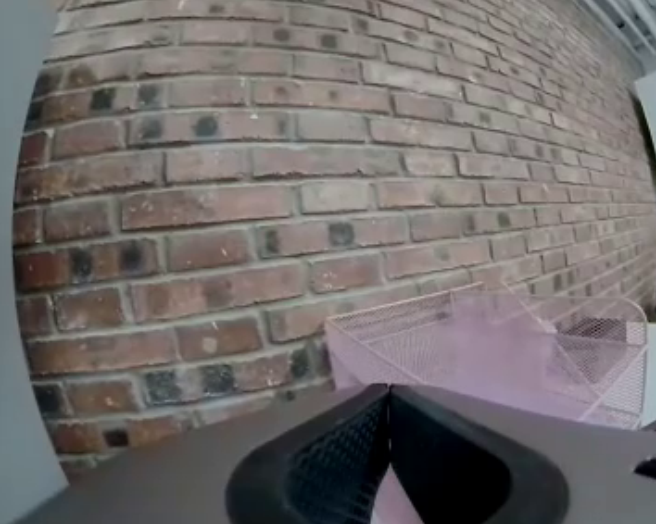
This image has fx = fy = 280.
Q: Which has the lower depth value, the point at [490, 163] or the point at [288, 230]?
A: The point at [288, 230]
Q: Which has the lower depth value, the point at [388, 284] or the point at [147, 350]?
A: The point at [147, 350]
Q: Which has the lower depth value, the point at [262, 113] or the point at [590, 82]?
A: The point at [262, 113]
